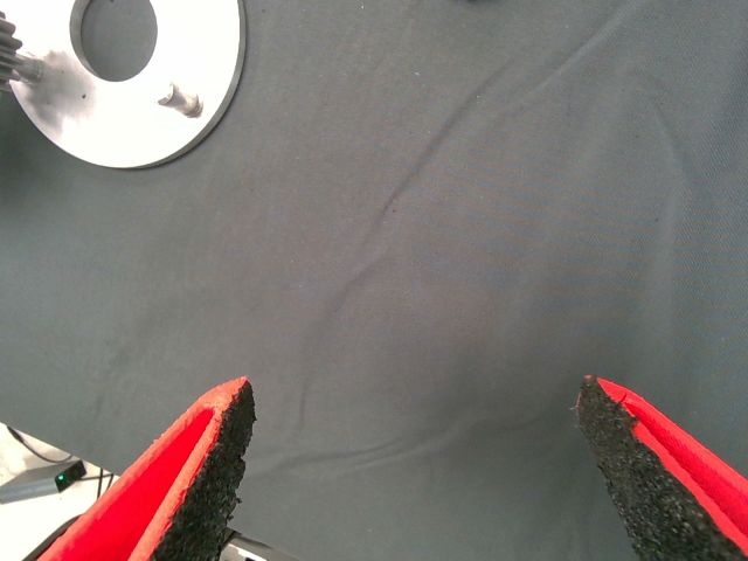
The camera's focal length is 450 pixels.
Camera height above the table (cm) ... 22.5
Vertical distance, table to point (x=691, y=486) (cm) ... 15.9
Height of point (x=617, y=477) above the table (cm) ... 14.3
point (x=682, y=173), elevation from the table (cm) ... 0.0
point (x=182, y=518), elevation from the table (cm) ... 17.1
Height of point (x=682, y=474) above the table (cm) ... 15.7
